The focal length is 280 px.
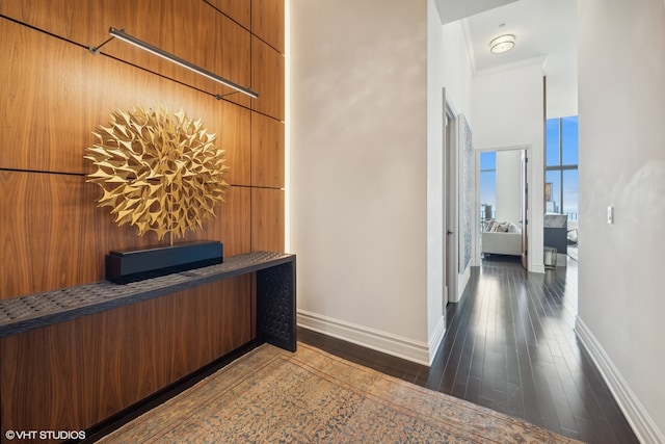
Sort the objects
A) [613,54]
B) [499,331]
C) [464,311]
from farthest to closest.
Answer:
[464,311] > [499,331] > [613,54]

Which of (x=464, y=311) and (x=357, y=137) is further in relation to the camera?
(x=464, y=311)

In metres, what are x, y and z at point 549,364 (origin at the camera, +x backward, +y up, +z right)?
(-2.26, -1.13, 1.73)

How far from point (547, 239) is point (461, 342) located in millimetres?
4976

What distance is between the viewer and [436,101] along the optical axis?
2.64m

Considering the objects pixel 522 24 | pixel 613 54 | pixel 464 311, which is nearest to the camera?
pixel 613 54

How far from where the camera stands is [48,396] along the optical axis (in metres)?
1.45

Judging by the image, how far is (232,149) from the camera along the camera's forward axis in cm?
240

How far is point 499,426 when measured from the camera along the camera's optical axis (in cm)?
161

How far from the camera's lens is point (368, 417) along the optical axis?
1699 mm

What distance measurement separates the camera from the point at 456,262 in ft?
11.9

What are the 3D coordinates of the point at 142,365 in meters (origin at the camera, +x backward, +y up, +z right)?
(-1.84, -0.93, -1.23)

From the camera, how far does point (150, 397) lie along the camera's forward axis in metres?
1.87

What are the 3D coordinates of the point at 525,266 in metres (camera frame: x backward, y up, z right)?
(-5.65, -0.89, 3.85)

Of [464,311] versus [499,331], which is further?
[464,311]

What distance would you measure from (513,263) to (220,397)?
633 cm

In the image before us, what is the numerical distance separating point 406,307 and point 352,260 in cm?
63

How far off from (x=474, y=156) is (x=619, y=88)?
4105 millimetres

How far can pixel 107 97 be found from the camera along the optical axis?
65.5 inches

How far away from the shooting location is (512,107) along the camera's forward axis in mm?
5680

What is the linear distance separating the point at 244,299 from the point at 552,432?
2292mm

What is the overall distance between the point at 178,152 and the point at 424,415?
2.26m
